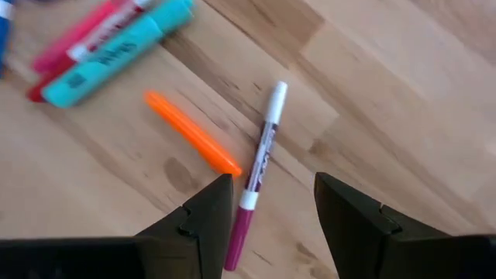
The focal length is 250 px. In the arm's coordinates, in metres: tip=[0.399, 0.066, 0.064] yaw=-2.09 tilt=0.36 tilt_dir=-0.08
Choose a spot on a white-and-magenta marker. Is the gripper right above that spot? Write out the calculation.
White-and-magenta marker: at (260, 174)
Going straight down, the gripper lands at: (282, 162)
Offset right in the image ≈ -0.015 m
Offset up in the image ≈ -0.008 m
Image right, in the arm's axes = (cos(yaw), sin(yaw)) = (cos(-2.09), sin(-2.09)) = (-0.496, -0.868)
Image up, in the arm's axes = (-sin(yaw), cos(yaw)) = (0.868, -0.496)
Move = offset right × image right + offset up × image up = -0.015 × (-0.496, -0.868) + (-0.008) × (0.868, -0.496) = (0.000, 0.017) m
Goal = tip + move = (0.399, 0.066) + (0.000, 0.017) = (0.399, 0.083) m
Length of the move = √(0.000² + 0.017²) = 0.017 m
Lined up (within 0.02 m)? 0.017 < 0.02, so yes
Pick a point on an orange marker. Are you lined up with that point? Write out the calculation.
Orange marker: at (192, 132)
Going straight down, the gripper lands at: (282, 162)
Offset right in the image ≈ -0.063 m
Offset up in the image ≈ 0.020 m
Image right, in the arm's axes = (cos(yaw), sin(yaw)) = (cos(-2.09), sin(-2.09)) = (-0.496, -0.868)
Image up, in the arm's axes = (-sin(yaw), cos(yaw)) = (0.868, -0.496)
Move = offset right × image right + offset up × image up = -0.063 × (-0.496, -0.868) + 0.020 × (0.868, -0.496) = (0.049, 0.045) m
Goal = tip + move = (0.399, 0.066) + (0.049, 0.045) = (0.448, 0.111) m
Length of the move = √(0.049² + 0.045²) = 0.067 m
Lined up (within 0.02 m)? 0.067 ≥ 0.02, so no
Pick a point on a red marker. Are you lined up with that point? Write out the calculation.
Red marker: at (55, 75)
Going straight down, the gripper lands at: (282, 162)
Offset right in the image ≈ -0.167 m
Offset up in the image ≈ 0.063 m
Image right, in the arm's axes = (cos(yaw), sin(yaw)) = (cos(-2.09), sin(-2.09)) = (-0.496, -0.868)
Image up, in the arm's axes = (-sin(yaw), cos(yaw)) = (0.868, -0.496)
Move = offset right × image right + offset up × image up = -0.167 × (-0.496, -0.868) + 0.063 × (0.868, -0.496) = (0.138, 0.114) m
Goal = tip + move = (0.399, 0.066) + (0.138, 0.114) = (0.537, 0.180) m
Length of the move = √(0.138² + 0.114²) = 0.179 m
Lined up (within 0.02 m)? 0.179 ≥ 0.02, so no
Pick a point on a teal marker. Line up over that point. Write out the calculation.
Teal marker: at (116, 53)
Going straight down, the gripper lands at: (282, 162)
Offset right in the image ≈ -0.113 m
Offset up in the image ≈ 0.076 m
Image right, in the arm's axes = (cos(yaw), sin(yaw)) = (cos(-2.09), sin(-2.09)) = (-0.496, -0.868)
Image up, in the arm's axes = (-sin(yaw), cos(yaw)) = (0.868, -0.496)
Move = offset right × image right + offset up × image up = -0.113 × (-0.496, -0.868) + 0.076 × (0.868, -0.496) = (0.122, 0.060) m
Goal = tip + move = (0.399, 0.066) + (0.122, 0.060) = (0.521, 0.126) m
Length of the move = √(0.122² + 0.060²) = 0.136 m
Already lined up (within 0.02 m)? 0.136 ≥ 0.02, so no
